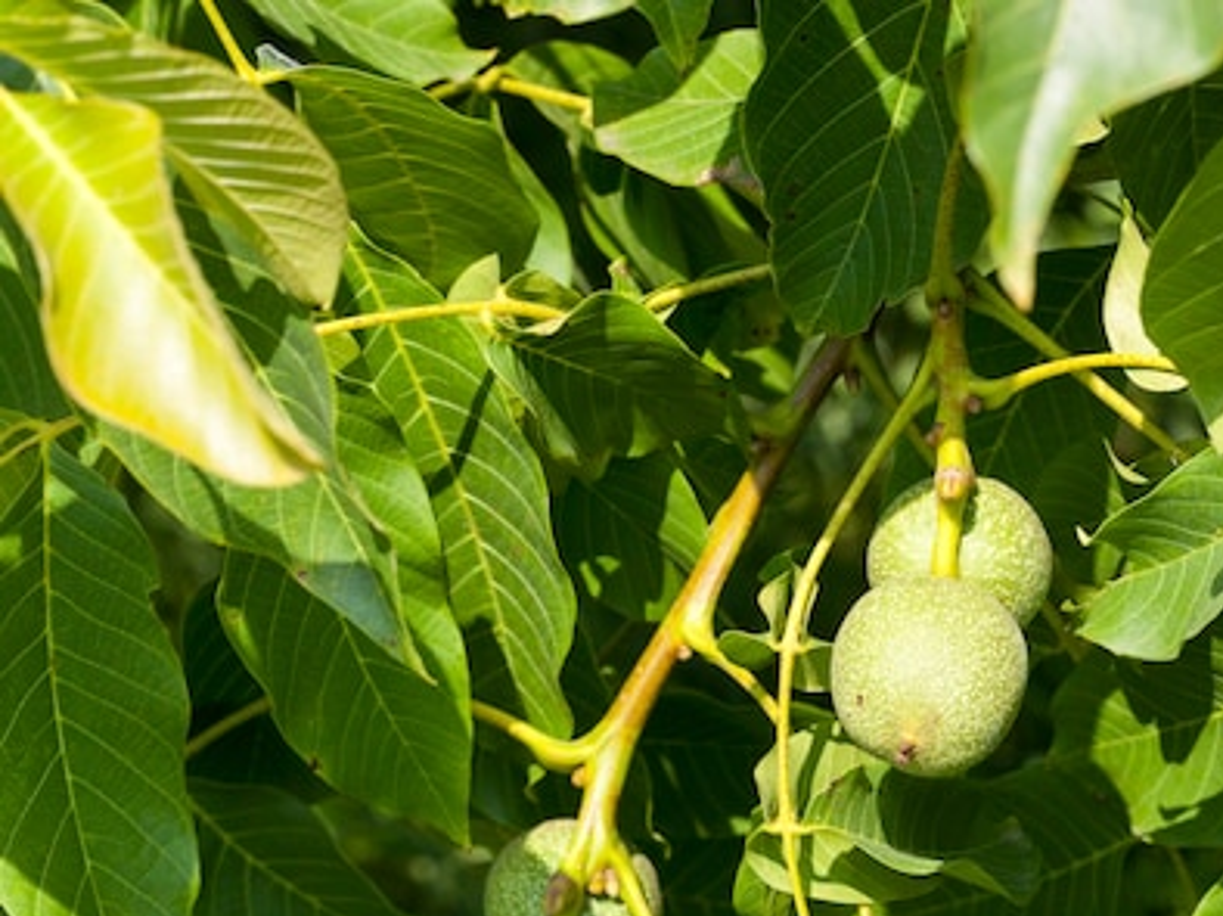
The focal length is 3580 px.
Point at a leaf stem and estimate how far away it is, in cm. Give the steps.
Position in the image: (439, 315)
Edges: (318, 324), (560, 308)
Span in pixels = √((560 − 318)² + (324 − 308)²) = 243 px
Real span ≈ 5.6 cm
Distance = focal length × real span ÷ span in pixels = 3580 × 5.6 ÷ 243 = 82.5 cm
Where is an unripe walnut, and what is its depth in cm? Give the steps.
Position in the image: (929, 675)
Edges: (914, 771), (942, 579)
Span in pixels = √((942 − 914)² + (771 − 579)²) = 194 px
Real span ≈ 4.1 cm
Distance = focal length × real span ÷ span in pixels = 3580 × 4.1 ÷ 194 = 75.7 cm
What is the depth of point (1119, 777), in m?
0.863
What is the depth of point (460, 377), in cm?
83.4
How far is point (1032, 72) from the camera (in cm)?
55.5
